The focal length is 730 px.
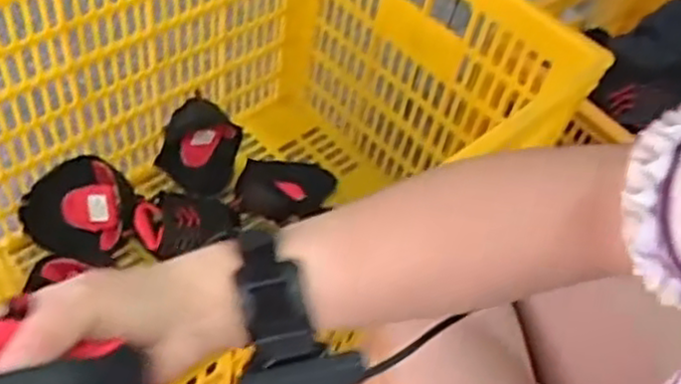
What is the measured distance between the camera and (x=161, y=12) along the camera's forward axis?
0.923m

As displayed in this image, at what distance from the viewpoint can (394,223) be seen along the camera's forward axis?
0.369 metres

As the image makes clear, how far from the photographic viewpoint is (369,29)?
40.36 inches

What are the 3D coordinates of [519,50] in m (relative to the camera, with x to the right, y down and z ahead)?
(0.205, -0.162, 0.845)

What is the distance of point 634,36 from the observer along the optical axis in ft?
2.788

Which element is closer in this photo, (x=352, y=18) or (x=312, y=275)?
(x=312, y=275)

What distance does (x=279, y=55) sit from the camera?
3.738 ft

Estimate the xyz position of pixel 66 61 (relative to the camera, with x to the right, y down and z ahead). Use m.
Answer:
(-0.328, -0.156, 0.858)

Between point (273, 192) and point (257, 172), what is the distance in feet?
0.185

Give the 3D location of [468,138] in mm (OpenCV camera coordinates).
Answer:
(166, -69, 954)

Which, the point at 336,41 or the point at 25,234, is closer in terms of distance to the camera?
the point at 25,234

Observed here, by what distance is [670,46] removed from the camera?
85.9cm

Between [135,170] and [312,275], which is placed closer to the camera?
[312,275]

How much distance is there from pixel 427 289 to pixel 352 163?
0.783 meters

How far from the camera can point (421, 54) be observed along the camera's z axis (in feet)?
3.136

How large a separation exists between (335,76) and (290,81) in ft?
0.271

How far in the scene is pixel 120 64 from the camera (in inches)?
37.02

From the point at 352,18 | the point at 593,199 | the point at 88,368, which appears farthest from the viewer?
the point at 352,18

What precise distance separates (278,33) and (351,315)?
30.97 inches

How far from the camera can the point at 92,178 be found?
97.9 centimetres

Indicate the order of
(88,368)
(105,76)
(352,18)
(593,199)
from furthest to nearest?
(352,18), (105,76), (593,199), (88,368)

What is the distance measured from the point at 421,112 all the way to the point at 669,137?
0.690m

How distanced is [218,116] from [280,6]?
18.8 centimetres
